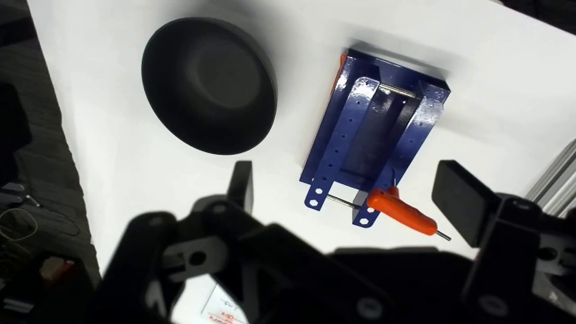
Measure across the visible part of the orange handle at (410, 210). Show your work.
Physical size: about 7.5 cm
Opposite edges: (372, 191), (436, 224)
Apparent size = sqrt((436 - 372)^2 + (224 - 191)^2) = 72 px
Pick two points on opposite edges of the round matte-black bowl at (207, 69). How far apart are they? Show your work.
Physical size: about 16.3 cm
Opposite edges: (143, 86), (275, 86)
Apparent size = 275 - 143 = 132 px
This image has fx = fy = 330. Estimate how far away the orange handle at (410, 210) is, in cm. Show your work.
Distance from the camera = focal length * physical size / apparent size = 330 * 7.5 / 72 = 34.4 cm
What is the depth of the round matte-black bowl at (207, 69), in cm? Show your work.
Distance from the camera = focal length * physical size / apparent size = 330 * 16.3 / 132 = 40.8 cm
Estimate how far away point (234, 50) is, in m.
0.43
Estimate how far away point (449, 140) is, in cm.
43.9
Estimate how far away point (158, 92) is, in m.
0.43
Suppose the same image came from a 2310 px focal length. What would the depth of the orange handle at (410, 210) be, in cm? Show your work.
Distance from the camera = focal length * physical size / apparent size = 2310 * 7.5 / 72 = 240.6 cm
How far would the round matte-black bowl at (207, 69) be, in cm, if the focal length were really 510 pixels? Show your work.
Distance from the camera = focal length * physical size / apparent size = 510 * 16.3 / 132 = 63.0 cm
